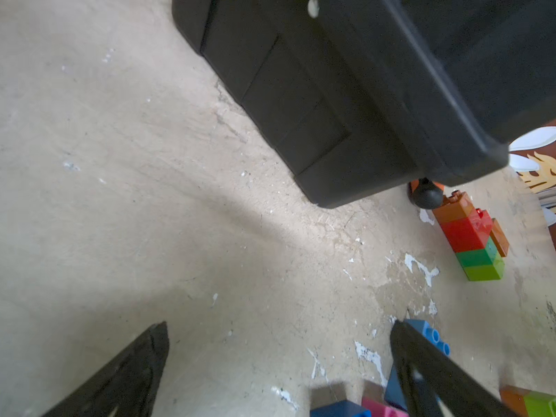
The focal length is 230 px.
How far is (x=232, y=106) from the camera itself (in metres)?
0.176

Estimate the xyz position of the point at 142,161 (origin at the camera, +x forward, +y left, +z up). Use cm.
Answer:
(13.3, 7.6, 2.5)

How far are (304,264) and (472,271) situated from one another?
0.246m

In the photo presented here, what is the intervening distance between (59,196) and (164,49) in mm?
112

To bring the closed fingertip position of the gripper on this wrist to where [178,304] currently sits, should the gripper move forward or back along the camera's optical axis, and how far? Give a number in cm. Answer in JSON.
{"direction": "forward", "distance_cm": 2.7}

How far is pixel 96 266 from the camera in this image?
110 mm

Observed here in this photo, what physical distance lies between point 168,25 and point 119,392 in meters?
0.201

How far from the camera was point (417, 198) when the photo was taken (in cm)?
25.4

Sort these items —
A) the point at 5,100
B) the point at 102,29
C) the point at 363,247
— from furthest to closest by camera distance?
1. the point at 363,247
2. the point at 102,29
3. the point at 5,100

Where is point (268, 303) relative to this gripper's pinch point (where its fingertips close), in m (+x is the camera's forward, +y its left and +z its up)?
(0.051, 0.008, -0.007)

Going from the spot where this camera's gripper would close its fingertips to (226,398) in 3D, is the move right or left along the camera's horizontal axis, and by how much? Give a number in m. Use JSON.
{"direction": "left", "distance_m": 0.028}

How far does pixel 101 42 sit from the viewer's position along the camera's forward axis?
14.0 cm

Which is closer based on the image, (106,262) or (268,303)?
(106,262)

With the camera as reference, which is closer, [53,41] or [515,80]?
[515,80]

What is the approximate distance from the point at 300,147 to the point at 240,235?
0.069m

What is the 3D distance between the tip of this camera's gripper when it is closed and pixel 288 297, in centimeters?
6.0

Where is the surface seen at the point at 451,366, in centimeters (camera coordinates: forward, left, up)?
(7.0, -5.3, -4.5)

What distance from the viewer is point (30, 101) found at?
115mm

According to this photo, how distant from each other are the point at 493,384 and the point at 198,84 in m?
0.399

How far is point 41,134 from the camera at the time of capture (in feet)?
0.372

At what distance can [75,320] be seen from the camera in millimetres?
102

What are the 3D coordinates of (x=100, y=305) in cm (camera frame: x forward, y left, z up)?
(10.7, 7.9, -4.1)

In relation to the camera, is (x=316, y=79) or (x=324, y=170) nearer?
(x=316, y=79)

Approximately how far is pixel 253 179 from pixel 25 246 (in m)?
0.116

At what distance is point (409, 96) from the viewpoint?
9.2 cm

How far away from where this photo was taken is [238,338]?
13.3 cm

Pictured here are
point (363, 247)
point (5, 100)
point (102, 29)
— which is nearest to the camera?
point (5, 100)
